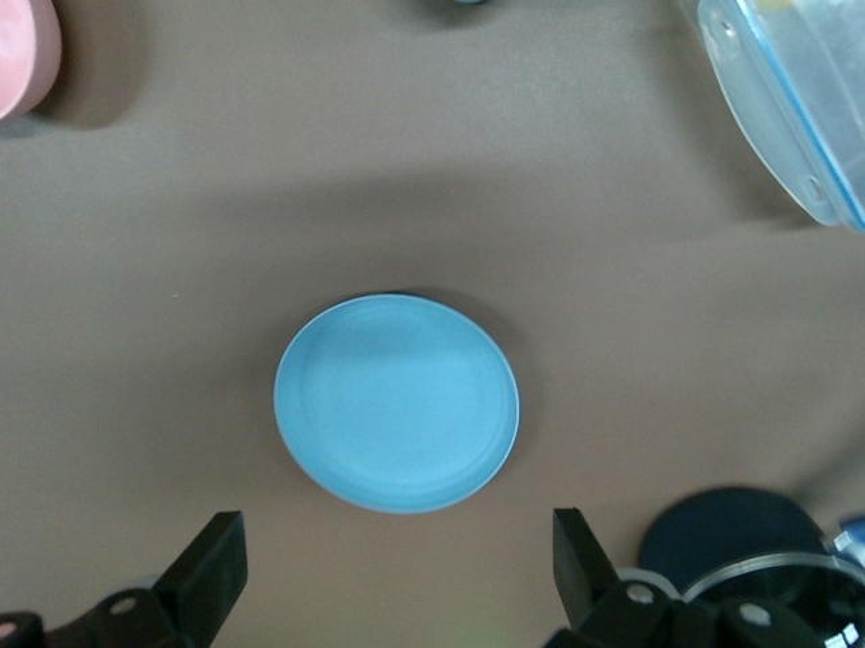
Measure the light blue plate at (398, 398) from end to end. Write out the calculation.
Real size ≈ 20.4 cm
Opposite edges: (275, 403), (518, 403)
Size in pixels = 518 - 275 = 243 px
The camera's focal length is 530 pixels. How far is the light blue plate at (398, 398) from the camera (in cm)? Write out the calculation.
Distance = focal length * real size / size in pixels = 530 * 20.4 / 243 = 44.5 cm
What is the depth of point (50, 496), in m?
0.509
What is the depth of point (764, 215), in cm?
37.3
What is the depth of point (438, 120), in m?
0.368
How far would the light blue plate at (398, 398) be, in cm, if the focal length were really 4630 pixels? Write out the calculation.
Distance = focal length * real size / size in pixels = 4630 * 20.4 / 243 = 388.7 cm
